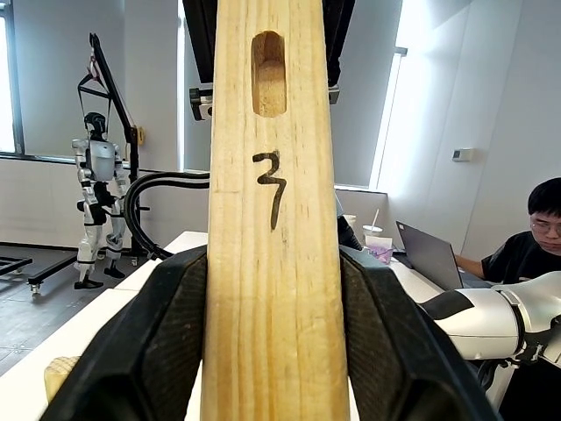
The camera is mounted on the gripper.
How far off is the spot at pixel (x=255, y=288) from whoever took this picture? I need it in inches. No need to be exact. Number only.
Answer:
3
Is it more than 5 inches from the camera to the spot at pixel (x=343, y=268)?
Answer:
No
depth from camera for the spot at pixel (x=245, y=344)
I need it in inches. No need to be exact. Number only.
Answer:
3
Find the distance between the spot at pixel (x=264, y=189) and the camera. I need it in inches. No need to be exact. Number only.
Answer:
3
